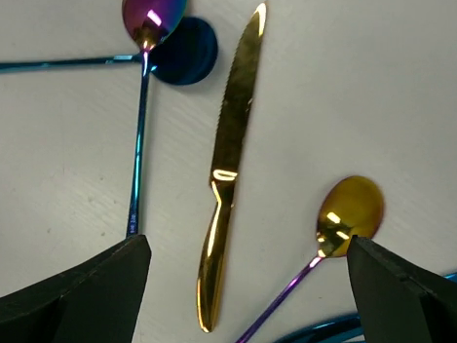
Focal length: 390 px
To make space for a caption beside the purple spoon at 154,2, away from the gold spoon at 352,211, should the image be padded on the left or right edge? Format: JSON
=> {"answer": "left"}
If I put my fingers on the left side of the gold spoon at 352,211, from the camera's view, are they between the gold spoon at 352,211 and the knife at 230,153? Format: JSON
=> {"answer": "yes"}
Rotate this image 180 degrees: would the gold spoon at 352,211 then appear higher than the knife at 230,153? Format: JSON
=> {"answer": "yes"}
Printing this photo line by line beginning at the top, would the gold spoon at 352,211 start printing earlier than the purple spoon at 154,2? Format: JSON
=> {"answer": "no"}
If the purple spoon at 154,2 and the knife at 230,153 were packed into a tray keeping their left-to-right order from the photo, which end would the purple spoon at 154,2 go in, right or left? Format: JSON
=> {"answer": "left"}
